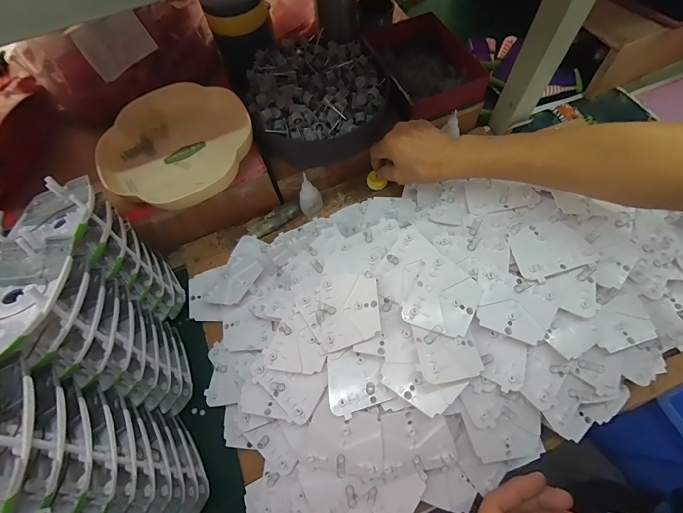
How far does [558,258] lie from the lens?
0.363 metres

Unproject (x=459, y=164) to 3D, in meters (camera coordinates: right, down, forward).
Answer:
(0.138, -0.108, 0.397)

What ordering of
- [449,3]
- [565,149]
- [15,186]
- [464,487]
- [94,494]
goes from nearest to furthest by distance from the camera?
1. [94,494]
2. [565,149]
3. [464,487]
4. [15,186]
5. [449,3]

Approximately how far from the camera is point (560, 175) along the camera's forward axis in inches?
13.38

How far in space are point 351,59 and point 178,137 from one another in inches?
11.03

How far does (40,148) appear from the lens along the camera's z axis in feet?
1.571

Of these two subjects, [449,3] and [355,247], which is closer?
[355,247]

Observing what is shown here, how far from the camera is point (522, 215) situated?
0.418 m

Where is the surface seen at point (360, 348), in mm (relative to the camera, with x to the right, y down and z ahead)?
(20, 94, 348)

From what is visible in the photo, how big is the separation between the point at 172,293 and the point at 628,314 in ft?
1.780

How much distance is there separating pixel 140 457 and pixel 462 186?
462 millimetres

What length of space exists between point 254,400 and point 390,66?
516 mm

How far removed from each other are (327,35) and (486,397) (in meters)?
0.552

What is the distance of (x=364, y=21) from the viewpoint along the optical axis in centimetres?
56.2

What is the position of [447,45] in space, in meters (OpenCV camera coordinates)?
(0.172, -0.342, 0.550)

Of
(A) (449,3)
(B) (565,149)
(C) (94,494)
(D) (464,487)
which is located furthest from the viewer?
(A) (449,3)

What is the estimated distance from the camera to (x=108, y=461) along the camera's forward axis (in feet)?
0.869

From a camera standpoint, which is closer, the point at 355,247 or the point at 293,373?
the point at 293,373

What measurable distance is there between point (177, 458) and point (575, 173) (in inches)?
19.42

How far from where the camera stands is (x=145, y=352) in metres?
0.356

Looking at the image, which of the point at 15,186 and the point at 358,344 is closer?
the point at 358,344

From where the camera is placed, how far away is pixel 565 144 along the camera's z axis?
12.69 inches

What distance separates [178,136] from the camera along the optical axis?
0.499 metres
